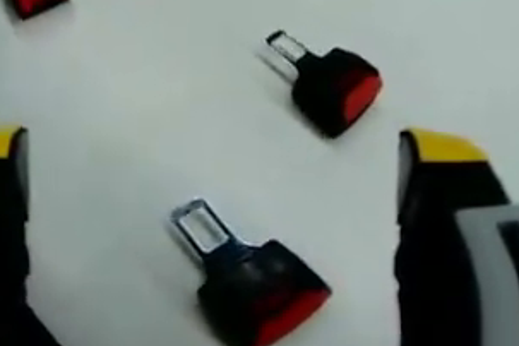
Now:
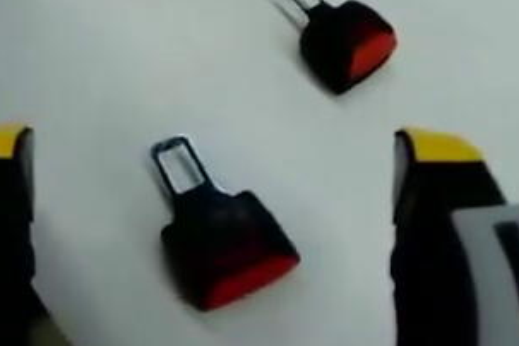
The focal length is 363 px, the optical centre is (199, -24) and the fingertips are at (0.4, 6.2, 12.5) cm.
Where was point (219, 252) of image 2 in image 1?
[256, 298]
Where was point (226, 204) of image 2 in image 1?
[254, 255]
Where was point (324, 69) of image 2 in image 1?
[318, 115]
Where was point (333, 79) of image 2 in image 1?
[327, 124]
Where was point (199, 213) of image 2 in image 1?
[230, 267]
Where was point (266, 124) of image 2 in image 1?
[271, 174]
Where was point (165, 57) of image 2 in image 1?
[164, 121]
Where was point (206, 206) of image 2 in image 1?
[235, 260]
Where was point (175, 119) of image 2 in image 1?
[185, 180]
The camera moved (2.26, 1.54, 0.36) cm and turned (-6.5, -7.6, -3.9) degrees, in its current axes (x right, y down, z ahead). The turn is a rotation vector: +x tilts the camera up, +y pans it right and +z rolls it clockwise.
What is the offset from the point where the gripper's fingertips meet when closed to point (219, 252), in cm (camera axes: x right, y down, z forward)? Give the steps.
In image 1: (256, 298)
Lens distortion: too large to triangulate
Depth by eye ≈ 11.3 cm
Right of the camera ≈ 0.8 cm
Down from the camera ≈ 11.0 cm
Offset = (right, down, depth) - fingertips = (0.8, 11.0, 11.3) - (0.4, 6.2, 12.5) = (0.4, 4.8, -1.2) cm
Between the fingers? no
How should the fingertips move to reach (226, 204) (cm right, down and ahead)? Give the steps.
In image 1: (254, 255)
Lens distortion: too large to triangulate
Depth by eye ≈ 13.3 cm
Right of the camera ≈ 1.2 cm
Down from the camera ≈ 9.8 cm
Offset = (right, down, depth) - fingertips = (1.2, 9.8, 13.3) - (0.4, 6.2, 12.5) = (0.8, 3.6, 0.8) cm
Between the fingers? no
